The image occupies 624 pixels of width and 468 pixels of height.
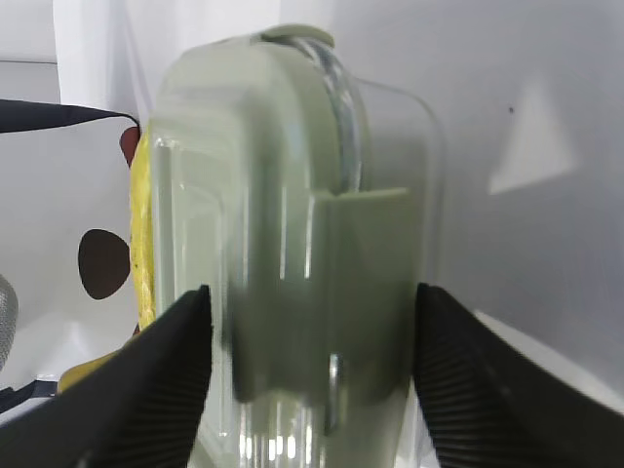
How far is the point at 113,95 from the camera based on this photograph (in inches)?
18.81

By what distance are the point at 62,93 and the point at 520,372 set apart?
0.859 metres

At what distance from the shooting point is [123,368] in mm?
82

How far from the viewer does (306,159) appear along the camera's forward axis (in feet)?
0.301

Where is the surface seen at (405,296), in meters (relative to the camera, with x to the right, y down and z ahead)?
(0.020, 0.018, 0.107)

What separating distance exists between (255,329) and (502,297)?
0.067 metres

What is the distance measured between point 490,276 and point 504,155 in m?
0.033

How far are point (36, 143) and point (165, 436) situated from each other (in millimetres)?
347

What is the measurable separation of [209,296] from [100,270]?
291mm

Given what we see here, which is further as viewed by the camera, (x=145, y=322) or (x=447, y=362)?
(x=145, y=322)

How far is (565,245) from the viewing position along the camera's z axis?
112 mm

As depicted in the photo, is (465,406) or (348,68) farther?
(348,68)

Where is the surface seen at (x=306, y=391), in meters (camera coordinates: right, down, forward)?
(-0.002, 0.036, 0.100)

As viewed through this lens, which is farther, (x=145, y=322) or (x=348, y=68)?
(x=145, y=322)

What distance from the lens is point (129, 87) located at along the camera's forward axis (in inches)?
16.67

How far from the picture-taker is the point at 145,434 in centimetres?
7.6

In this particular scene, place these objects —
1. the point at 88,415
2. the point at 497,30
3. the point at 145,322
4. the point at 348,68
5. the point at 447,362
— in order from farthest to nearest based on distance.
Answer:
the point at 145,322, the point at 348,68, the point at 497,30, the point at 447,362, the point at 88,415

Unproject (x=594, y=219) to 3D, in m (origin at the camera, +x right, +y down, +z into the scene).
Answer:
(0.062, 0.001, 0.106)

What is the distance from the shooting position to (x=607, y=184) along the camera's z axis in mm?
103

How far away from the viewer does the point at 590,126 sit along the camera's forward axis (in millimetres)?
105

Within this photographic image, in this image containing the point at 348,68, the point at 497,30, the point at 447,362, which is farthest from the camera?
the point at 348,68

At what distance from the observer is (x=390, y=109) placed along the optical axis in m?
0.151

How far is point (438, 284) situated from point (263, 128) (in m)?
0.079
